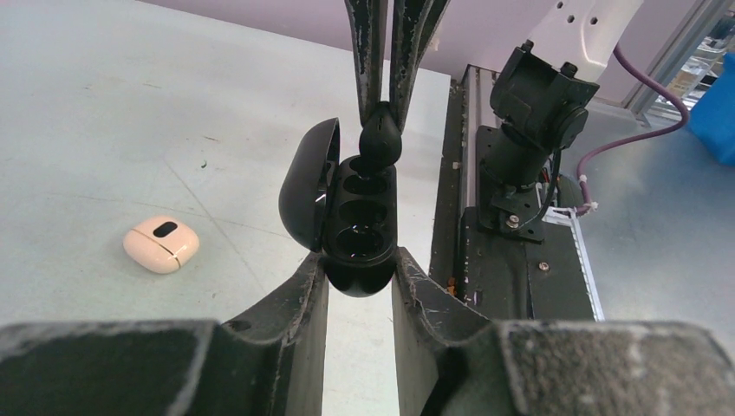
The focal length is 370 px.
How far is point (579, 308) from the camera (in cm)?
33.5
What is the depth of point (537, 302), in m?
0.333
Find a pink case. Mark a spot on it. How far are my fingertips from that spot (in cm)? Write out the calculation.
Where the fingertips would meet: at (363, 253), depth: about 14.9 cm
Pink case: at (161, 242), depth: about 29.3 cm
Ahead = object depth - fingertip depth = 29.3 - 14.9 = 14.4 cm
Right of the fingertips: about -16.2 cm
Down from the fingertips: about 0.9 cm
Straight-line distance = sqrt(ahead^2 + right^2 + down^2) = sqrt(14.4^2 + (-16.2)^2 + 0.9^2) = 21.7 cm
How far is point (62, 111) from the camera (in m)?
0.422
